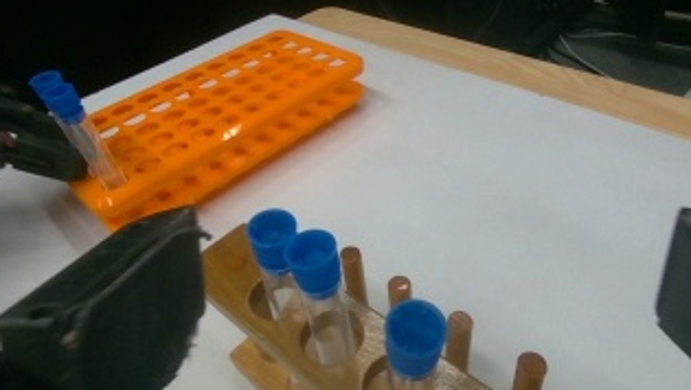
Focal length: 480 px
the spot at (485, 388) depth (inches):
5.7
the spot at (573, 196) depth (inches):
12.6
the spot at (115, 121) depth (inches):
15.3
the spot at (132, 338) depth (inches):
2.7
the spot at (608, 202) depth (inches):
12.2
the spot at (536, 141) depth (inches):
14.6
